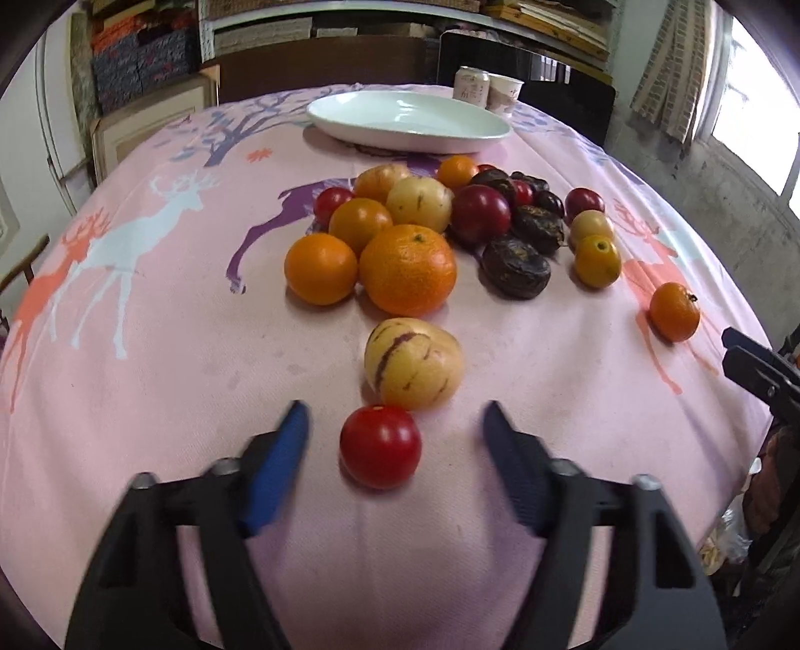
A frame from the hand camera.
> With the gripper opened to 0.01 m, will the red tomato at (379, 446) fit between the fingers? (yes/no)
No
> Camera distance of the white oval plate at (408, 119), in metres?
0.359 m
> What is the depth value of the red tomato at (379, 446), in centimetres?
9.4 cm
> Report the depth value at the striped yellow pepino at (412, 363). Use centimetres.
10.3 cm
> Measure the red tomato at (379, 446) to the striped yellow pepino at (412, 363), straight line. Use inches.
1.2 in
